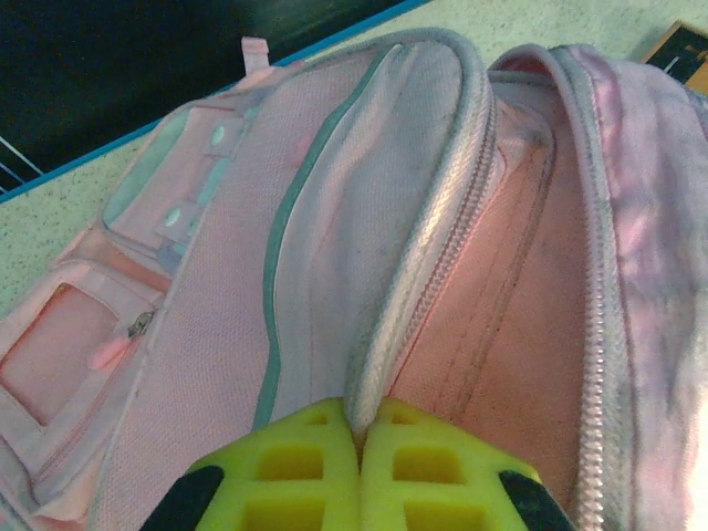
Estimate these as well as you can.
What distance separates the spot at pixel (447, 456) from the camera?
About 7.0 centimetres

Could you estimate how far the spot at pixel (366, 415) is from the camera?
About 7.9 centimetres

Work out how far the spot at pixel (24, 489) is from the camera's viewpoint.
About 24.6 centimetres

Measured from the camera, is the spot at pixel (517, 467) farther than the spot at pixel (665, 39)? Return a boolean.
False

How far is the spot at pixel (71, 75) from where the picture was taken?
About 36.2 centimetres

I want to know how far the spot at pixel (622, 315) is from the camera.
About 8.7 centimetres

Report the point-to-point distance between the spot at pixel (622, 315) and the spot at pixel (24, 489).
About 31.4 centimetres

